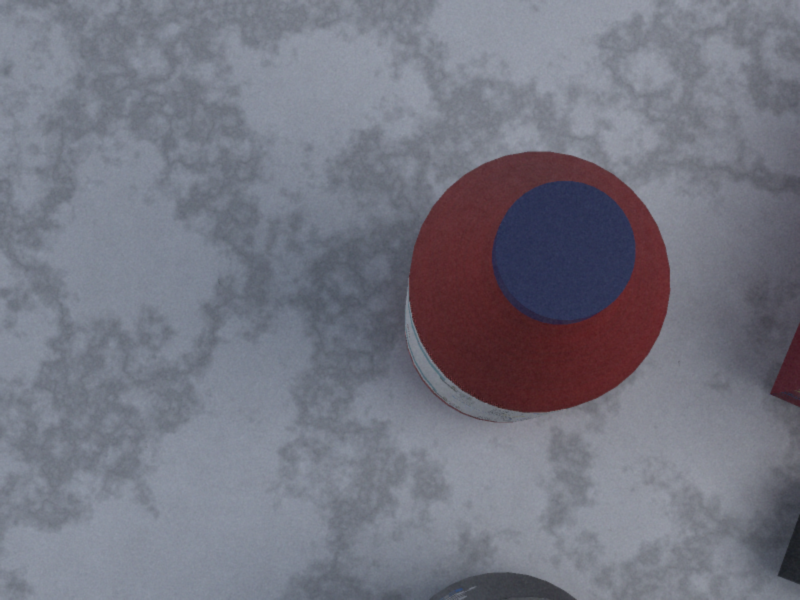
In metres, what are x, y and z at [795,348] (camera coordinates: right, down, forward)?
(0.129, 0.016, 0.565)

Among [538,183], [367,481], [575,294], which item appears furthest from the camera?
[367,481]

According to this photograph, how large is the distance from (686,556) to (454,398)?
0.376 feet

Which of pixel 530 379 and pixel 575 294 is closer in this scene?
pixel 575 294

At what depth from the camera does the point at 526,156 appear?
0.43 metres

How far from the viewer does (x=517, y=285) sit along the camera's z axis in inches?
14.58

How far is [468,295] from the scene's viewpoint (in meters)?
0.41

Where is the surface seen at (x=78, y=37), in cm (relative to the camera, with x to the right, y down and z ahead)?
(-10.8, -8.8, 58.4)

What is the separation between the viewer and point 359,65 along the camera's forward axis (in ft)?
1.92

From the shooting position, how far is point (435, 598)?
54.9cm

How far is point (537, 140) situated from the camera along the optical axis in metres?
0.58

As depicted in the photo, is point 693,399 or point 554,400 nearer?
point 554,400

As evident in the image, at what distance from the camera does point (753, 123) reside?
0.58 metres

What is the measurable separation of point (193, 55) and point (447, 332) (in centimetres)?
20.3

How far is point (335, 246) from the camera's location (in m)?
0.58

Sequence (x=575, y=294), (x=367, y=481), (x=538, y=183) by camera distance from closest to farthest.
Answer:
(x=575, y=294), (x=538, y=183), (x=367, y=481)

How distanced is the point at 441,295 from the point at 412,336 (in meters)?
0.07

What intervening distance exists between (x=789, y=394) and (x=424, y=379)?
0.382ft

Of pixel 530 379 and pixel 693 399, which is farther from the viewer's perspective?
pixel 693 399

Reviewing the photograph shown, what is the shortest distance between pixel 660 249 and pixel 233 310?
0.19 metres

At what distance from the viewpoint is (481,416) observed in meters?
0.54

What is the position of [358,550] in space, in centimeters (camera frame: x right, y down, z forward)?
(-1.4, 8.2, 56.9)

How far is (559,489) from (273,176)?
0.14 m
